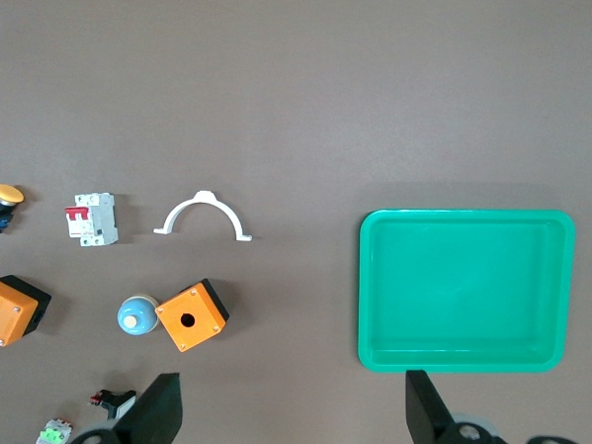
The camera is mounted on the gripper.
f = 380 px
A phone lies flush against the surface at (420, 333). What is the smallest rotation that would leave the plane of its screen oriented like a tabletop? 0 degrees
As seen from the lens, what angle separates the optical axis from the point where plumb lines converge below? 7 degrees
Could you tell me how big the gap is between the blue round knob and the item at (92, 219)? 3.6 inches
